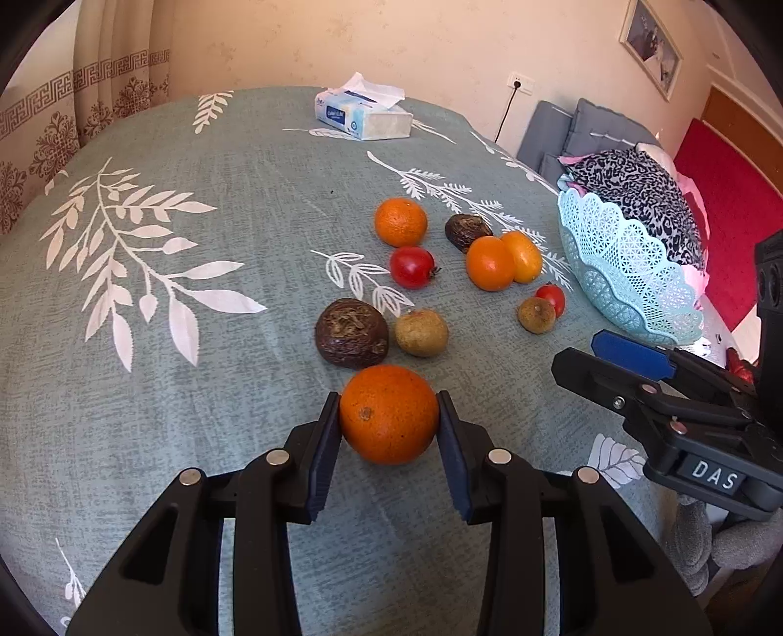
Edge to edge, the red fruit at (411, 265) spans 2.9 cm.
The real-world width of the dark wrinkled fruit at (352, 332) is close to 3.6 cm.
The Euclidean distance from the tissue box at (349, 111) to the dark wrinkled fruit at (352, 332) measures 33.6 cm.
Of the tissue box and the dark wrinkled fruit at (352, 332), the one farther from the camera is the tissue box.
